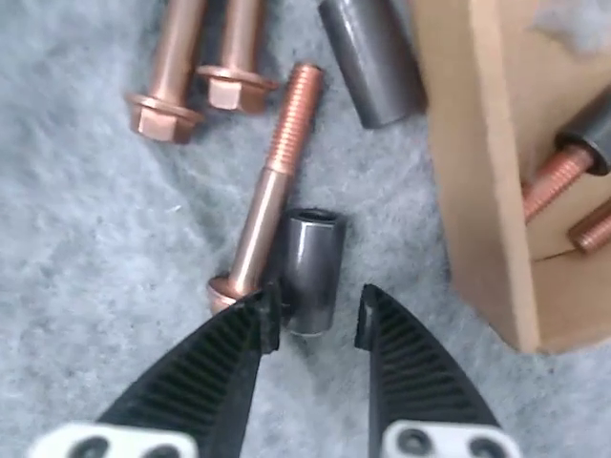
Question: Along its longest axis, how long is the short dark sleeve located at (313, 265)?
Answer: 3.9 cm

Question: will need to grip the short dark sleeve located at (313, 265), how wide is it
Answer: 1.7 cm

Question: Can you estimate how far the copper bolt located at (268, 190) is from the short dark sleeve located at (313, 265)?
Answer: 2.5 cm

